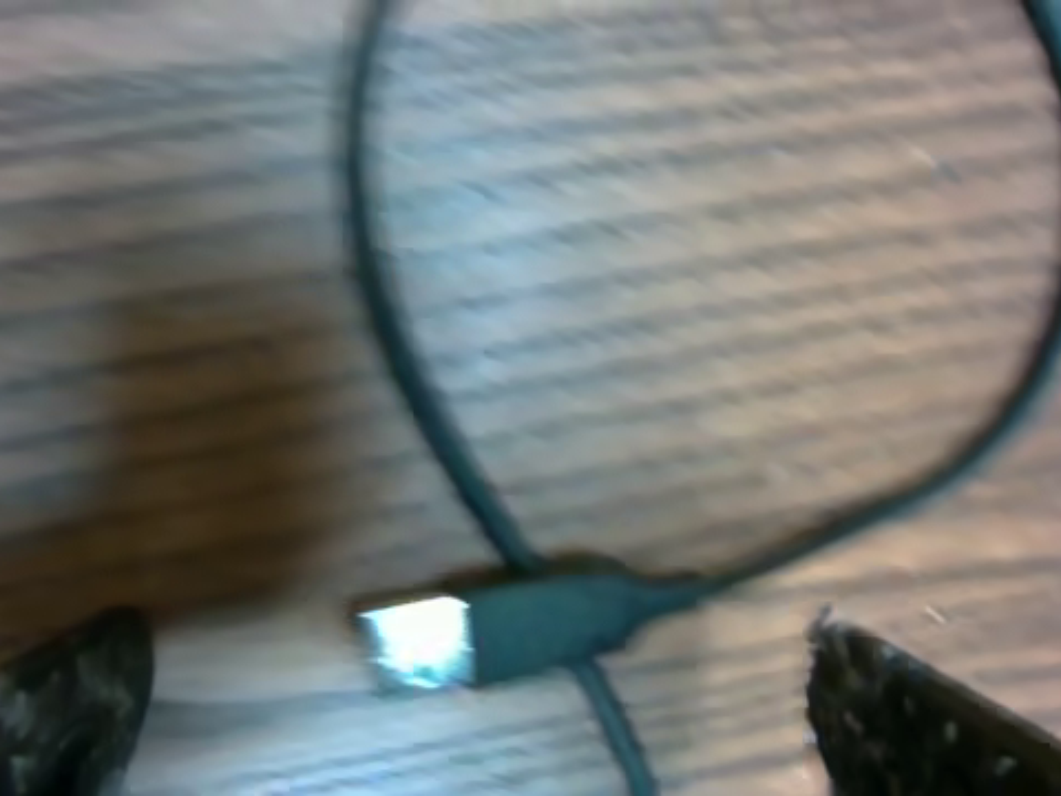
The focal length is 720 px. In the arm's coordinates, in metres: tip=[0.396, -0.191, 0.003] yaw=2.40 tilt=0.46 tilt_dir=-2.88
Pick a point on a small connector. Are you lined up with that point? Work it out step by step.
Small connector: pixel (476, 637)
Where the gripper would land: (456, 615)
Offset right in the picture ≈ 0.003 m
Offset up in the picture ≈ -0.004 m
Picture right, in the arm's axes = (cos(yaw), sin(yaw)) = (cos(2.40), sin(2.40)) = (-0.737, 0.675)
Picture up, in the arm's axes = (-sin(yaw), cos(yaw)) = (-0.675, -0.737)
Move = offset right · picture right + offset up · picture up = 0.003 · (-0.737, 0.675) + (-0.004) · (-0.675, -0.737) = (0.000, 0.005) m
New position = tip + move = (0.396, -0.191) + (0.000, 0.005) = (0.396, -0.186) m
Distance to move = √(0.000² + 0.005²) = 0.005 m
Lined up (within 0.02 m)? 0.005 < 0.02, so yes
